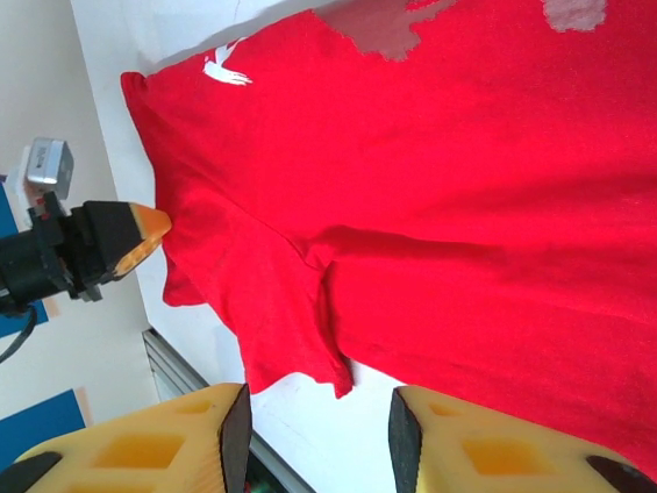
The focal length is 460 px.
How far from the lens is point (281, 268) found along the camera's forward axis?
0.316m

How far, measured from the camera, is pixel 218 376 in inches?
20.72

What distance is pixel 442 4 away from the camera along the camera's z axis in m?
0.164

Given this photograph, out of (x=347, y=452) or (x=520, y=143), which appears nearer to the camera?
(x=520, y=143)

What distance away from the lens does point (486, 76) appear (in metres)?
0.160

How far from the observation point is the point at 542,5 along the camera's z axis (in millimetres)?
141

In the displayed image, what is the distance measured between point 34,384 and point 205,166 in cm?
54.4

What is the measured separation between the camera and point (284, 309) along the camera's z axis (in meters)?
0.332

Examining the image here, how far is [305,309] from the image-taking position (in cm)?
30.7

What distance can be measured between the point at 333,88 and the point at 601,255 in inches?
5.34

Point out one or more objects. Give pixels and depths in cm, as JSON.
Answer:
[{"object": "red t-shirt", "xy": [468, 195], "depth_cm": 18.5}]

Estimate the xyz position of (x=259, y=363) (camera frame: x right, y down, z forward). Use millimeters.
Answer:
(-59, 100, 390)

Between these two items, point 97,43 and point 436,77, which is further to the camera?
point 97,43

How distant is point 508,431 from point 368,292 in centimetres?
18.6

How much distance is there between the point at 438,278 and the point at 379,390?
0.342ft

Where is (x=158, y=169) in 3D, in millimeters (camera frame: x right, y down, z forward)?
(-159, -72, 421)

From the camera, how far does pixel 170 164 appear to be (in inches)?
15.69
